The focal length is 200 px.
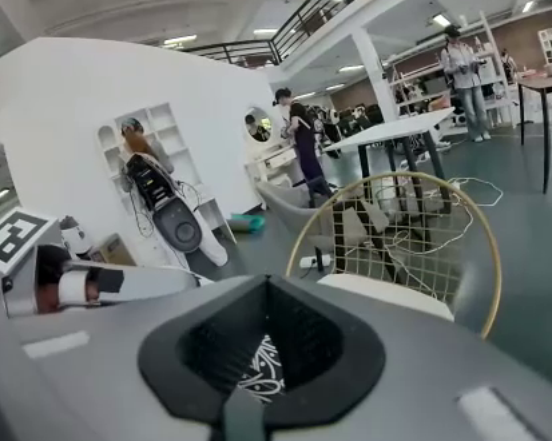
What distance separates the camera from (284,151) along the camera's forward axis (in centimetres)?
238.7

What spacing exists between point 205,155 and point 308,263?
179.4 cm

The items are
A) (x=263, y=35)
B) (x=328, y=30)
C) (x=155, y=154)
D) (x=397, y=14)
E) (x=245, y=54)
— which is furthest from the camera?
(x=263, y=35)

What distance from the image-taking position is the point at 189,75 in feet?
6.783

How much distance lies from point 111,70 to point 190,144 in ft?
4.622

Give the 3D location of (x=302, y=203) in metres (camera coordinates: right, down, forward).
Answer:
(0.151, -0.092, 1.133)

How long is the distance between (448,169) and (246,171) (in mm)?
2464

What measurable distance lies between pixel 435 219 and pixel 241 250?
1693 millimetres

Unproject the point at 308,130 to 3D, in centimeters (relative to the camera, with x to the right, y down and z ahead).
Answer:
(39.6, -107.3, 224.1)

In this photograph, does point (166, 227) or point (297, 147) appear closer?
point (166, 227)

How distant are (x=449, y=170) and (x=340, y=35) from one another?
312.1cm

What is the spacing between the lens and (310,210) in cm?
76.8

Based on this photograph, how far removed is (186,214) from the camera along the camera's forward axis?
1472mm

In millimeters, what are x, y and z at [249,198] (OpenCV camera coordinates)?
(-375, -304, 2799)

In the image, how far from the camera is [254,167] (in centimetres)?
257.1

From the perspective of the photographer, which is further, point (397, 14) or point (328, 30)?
point (328, 30)

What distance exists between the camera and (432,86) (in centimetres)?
220.7

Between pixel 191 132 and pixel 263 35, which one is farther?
pixel 263 35

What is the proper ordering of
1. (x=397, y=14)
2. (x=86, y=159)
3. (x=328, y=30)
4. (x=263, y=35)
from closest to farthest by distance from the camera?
(x=86, y=159), (x=397, y=14), (x=328, y=30), (x=263, y=35)

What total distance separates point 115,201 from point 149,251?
0.752m

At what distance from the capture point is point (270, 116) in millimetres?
2752

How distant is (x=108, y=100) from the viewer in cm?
161.5

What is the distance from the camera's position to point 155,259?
179.7 centimetres
